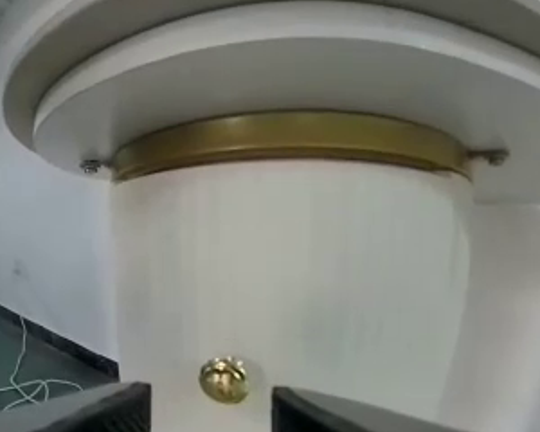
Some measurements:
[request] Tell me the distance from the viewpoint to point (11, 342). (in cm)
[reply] 95.6 centimeters
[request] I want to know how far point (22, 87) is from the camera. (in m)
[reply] 0.104 meters
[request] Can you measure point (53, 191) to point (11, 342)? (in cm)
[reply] 90.6 centimeters
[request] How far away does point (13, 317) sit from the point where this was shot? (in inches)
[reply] 45.3 inches
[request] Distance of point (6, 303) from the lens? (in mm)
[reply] 1196 millimeters
